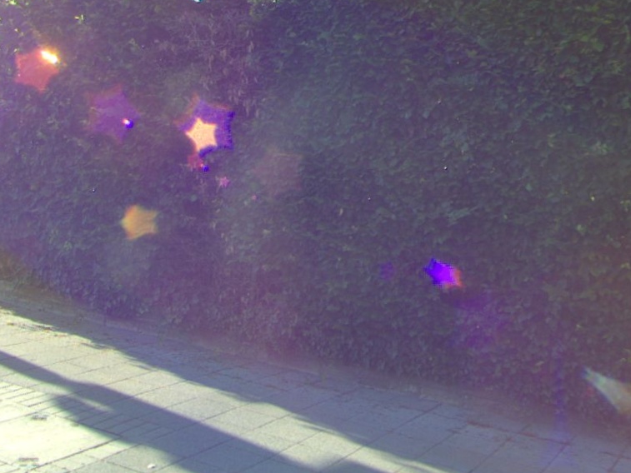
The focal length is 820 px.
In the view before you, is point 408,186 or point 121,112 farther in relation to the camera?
point 121,112

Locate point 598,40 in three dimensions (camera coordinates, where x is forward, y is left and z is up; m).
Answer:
(5.02, -1.71, 1.15)

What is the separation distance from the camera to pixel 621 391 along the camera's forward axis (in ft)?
16.7

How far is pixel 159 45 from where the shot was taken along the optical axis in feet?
21.6

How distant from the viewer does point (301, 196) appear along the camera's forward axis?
5998 mm

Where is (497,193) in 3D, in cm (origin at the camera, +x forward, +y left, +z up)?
(539, -117, 27)

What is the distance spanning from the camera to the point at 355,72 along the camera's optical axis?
574cm

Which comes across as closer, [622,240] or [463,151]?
[622,240]

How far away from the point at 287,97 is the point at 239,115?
83 centimetres

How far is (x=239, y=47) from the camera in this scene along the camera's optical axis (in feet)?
20.4

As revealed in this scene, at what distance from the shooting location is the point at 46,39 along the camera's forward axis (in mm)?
7005

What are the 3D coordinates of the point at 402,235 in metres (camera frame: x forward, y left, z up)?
(5.72, -0.60, 0.01)

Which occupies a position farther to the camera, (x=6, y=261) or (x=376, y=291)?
(x=6, y=261)

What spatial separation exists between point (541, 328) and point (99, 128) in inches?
153

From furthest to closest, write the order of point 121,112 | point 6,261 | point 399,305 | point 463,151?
point 6,261 > point 121,112 > point 399,305 > point 463,151

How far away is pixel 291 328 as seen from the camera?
248 inches

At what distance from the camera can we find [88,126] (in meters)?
6.83

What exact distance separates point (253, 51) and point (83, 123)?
5.68 feet

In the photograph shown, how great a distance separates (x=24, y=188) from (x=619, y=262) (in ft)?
16.8

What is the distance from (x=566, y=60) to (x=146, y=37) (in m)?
3.38

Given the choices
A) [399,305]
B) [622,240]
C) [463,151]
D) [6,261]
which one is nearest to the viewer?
[622,240]

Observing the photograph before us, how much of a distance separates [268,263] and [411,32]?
194 cm

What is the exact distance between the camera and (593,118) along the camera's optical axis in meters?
5.05
